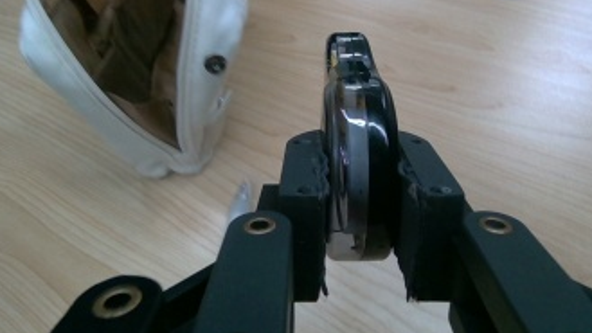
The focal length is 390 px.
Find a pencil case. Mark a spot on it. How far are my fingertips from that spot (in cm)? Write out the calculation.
Where the fingertips would meet: at (353, 163), depth ≈ 11.2 cm
Pencil case: at (134, 13), depth ≈ 26.9 cm
Forward = object depth − fingertip depth = 26.9 − 11.2 = 15.7 cm
Right of the fingertips ≈ -13.9 cm
Down from the fingertips ≈ -9.4 cm
Total distance = √(forward² + right² + down²) = √(15.7² + (-13.9)² + (-9.4)²) = 23.0 cm
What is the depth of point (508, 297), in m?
0.053
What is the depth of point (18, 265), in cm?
20.6
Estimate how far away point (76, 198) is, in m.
0.231
